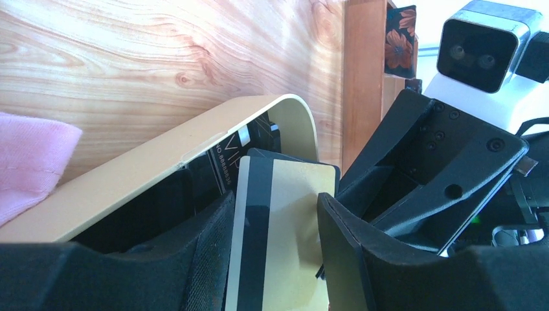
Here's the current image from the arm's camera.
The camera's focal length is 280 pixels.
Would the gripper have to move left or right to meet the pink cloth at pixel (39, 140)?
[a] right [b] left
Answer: [b] left
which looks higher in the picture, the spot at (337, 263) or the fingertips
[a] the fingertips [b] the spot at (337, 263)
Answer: [a] the fingertips
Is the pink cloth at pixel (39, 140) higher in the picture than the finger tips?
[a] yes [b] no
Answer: [a] yes
